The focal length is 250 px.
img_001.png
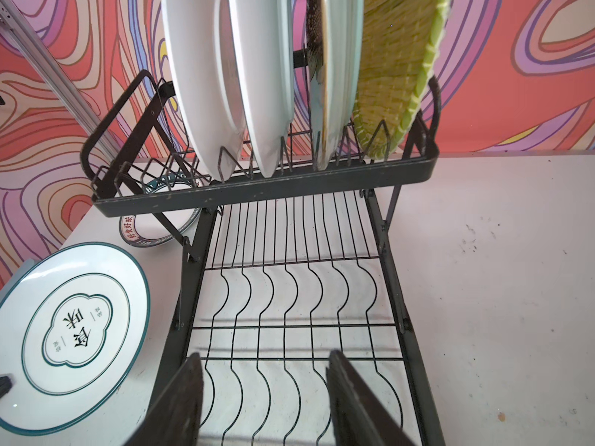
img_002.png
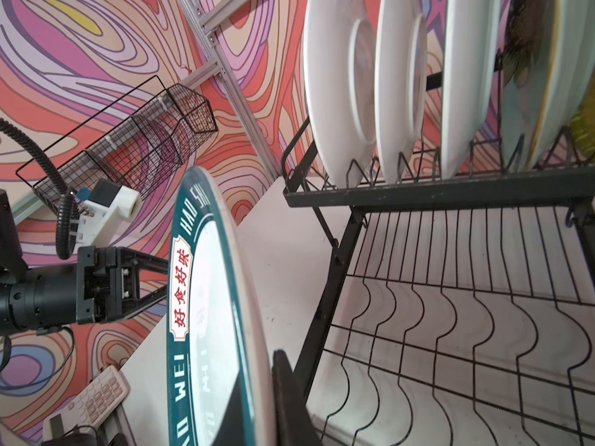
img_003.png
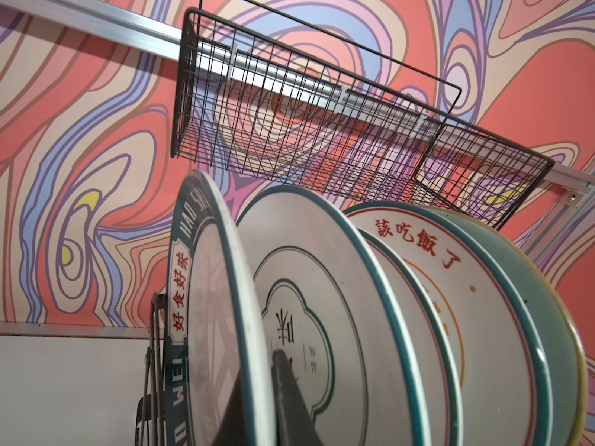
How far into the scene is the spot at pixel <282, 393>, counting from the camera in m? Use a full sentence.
By my estimate, the spot at pixel <282, 393> is 0.070 m from the camera.
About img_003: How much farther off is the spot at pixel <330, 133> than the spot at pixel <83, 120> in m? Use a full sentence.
The spot at pixel <330, 133> is more remote from the camera than the spot at pixel <83, 120> by 0.122 m.
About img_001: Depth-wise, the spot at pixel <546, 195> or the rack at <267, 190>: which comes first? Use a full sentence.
When the spot at pixel <546, 195> and the rack at <267, 190> are compared by distance to the camera, the closer is the rack at <267, 190>.
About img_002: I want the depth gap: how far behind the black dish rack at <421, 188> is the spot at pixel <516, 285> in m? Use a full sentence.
The spot at pixel <516, 285> is farther from the camera than the black dish rack at <421, 188> by 0.139 m.
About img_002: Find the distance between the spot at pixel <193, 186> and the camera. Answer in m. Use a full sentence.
Looking through the camera, the spot at pixel <193, 186> is about 0.141 m away.
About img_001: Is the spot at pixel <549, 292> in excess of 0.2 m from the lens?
yes
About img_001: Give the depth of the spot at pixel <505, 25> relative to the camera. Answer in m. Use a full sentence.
The spot at pixel <505, 25> lies at roughly 0.398 m from the camera.
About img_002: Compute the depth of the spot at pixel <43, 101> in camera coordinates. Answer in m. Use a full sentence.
The photo places the spot at pixel <43, 101> at a depth of 0.432 m.
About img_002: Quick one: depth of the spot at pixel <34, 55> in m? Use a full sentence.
From where the picture was taken, the spot at pixel <34, 55> is about 0.416 m away.
